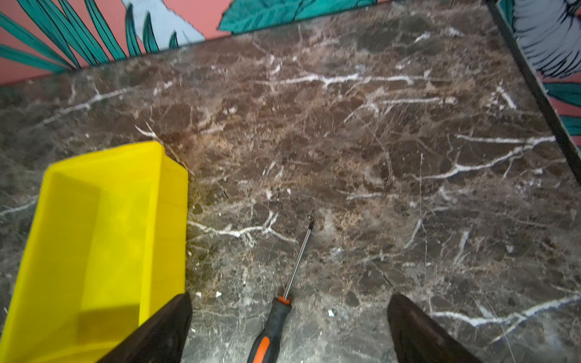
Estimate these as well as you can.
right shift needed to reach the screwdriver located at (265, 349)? no
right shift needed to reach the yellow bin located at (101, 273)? no
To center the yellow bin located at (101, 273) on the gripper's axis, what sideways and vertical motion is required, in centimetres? left by 27.5cm, down by 15.6cm
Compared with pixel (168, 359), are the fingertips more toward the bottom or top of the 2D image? top
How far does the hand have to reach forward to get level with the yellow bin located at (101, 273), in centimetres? about 15.8cm
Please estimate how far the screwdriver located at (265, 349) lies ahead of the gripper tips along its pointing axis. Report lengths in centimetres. about 6.4cm
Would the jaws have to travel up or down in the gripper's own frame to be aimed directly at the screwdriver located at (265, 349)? down
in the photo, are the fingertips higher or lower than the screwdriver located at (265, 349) higher
